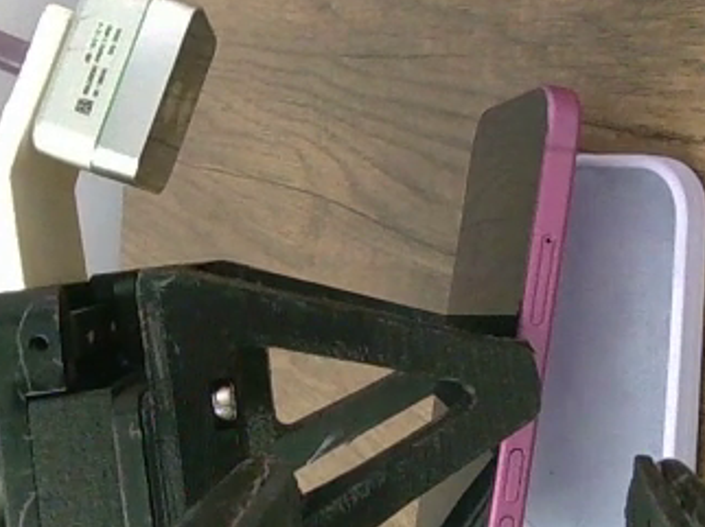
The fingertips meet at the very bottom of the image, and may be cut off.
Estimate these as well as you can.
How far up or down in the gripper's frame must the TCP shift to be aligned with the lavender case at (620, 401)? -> Move 0.075 m down.
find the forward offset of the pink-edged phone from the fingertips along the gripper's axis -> 0.110 m forward.
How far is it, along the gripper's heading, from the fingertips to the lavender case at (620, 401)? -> Looks like 0.116 m.
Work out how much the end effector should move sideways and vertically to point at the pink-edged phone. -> Just 0.015 m right and 0.003 m up.
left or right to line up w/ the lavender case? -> I'd say right.
